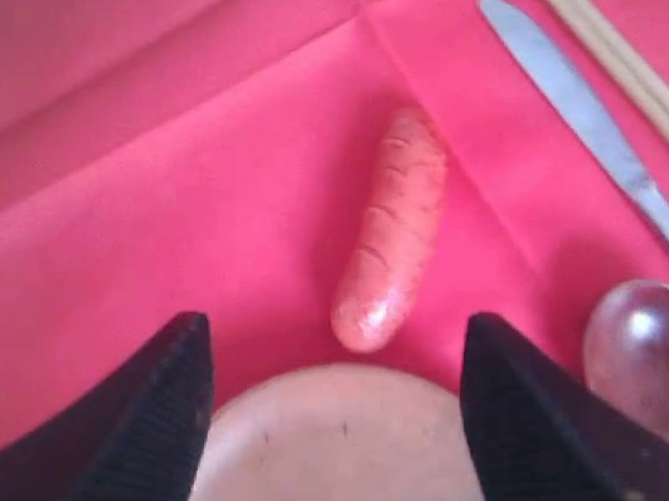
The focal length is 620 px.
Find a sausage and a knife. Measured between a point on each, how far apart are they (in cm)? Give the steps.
Sausage: at (394, 228), depth ≈ 21.9 cm
Knife: at (590, 121), depth ≈ 24.8 cm
Difference in the image plane ≈ 9.0 cm
Depth difference = 24.8 - 21.9 = 2.9 cm
Total distance = √(difference in the image plane² + depth difference²) = √(9.0² + 2.9²) = 9.5 cm
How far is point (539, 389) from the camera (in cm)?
8.8
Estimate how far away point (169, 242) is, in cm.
25.8
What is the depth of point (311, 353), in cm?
23.7
